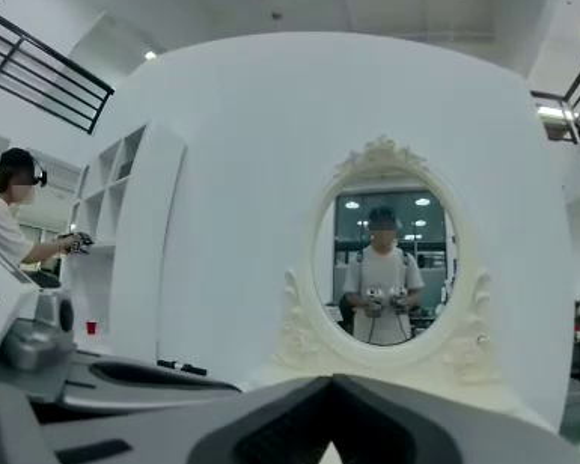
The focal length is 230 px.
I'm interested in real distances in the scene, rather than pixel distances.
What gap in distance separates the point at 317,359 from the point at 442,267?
0.47 metres

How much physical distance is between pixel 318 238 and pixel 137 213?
2.769 ft

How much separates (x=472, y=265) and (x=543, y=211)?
0.32 meters

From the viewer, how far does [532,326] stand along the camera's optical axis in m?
0.37

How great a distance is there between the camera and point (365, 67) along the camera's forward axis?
33.35 inches

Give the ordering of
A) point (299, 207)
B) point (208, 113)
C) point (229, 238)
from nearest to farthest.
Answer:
point (299, 207) < point (229, 238) < point (208, 113)

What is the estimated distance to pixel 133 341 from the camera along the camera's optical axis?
0.90 meters

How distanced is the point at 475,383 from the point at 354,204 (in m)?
0.65

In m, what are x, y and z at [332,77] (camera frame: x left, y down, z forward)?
(-0.158, -0.678, 0.901)

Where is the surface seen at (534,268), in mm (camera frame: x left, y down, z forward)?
(-680, 84, 413)

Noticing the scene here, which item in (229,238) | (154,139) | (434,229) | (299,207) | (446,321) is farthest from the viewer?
(154,139)

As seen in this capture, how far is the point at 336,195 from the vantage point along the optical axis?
754 mm

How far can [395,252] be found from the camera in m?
0.64

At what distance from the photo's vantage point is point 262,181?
2.978ft

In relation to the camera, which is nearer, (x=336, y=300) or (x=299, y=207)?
(x=336, y=300)

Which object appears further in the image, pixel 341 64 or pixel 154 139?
pixel 154 139

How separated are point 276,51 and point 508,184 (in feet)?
4.30

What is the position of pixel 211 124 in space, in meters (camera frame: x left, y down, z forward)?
(0.427, -0.574, 1.185)

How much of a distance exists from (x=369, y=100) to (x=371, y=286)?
27.34 inches

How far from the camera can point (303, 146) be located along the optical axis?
85.7 centimetres

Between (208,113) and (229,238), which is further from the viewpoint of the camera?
(208,113)

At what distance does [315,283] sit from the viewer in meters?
0.71

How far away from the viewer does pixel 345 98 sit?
834 mm
